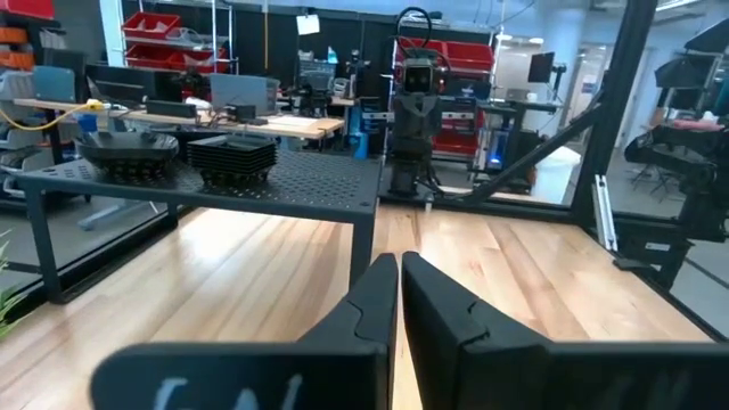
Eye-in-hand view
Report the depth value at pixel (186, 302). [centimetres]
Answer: 40.4 cm
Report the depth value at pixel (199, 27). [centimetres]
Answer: 444.5 cm
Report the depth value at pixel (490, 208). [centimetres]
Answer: 76.9 cm
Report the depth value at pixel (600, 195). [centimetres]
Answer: 70.2 cm
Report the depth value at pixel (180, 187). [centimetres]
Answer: 33.4 cm
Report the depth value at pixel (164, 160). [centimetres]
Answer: 35.2 cm
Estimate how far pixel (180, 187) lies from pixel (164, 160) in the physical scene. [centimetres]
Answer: 4.1 cm
